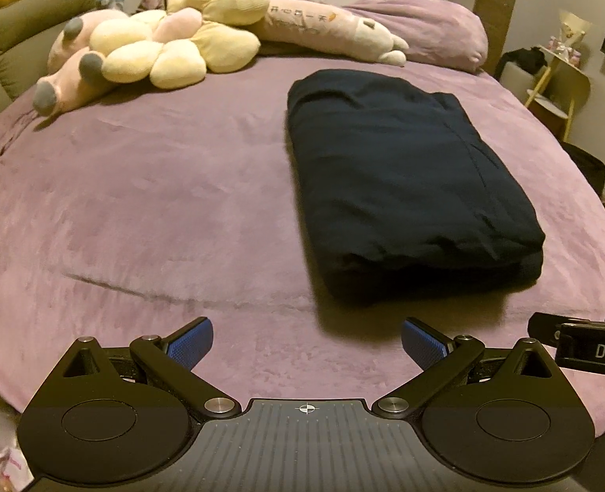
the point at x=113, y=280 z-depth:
25.0 centimetres
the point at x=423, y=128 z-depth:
25.3 centimetres
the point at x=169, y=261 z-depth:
26.7 centimetres
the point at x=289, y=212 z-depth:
30.9 centimetres
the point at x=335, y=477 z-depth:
4.0 centimetres
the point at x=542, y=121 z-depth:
144.8 centimetres
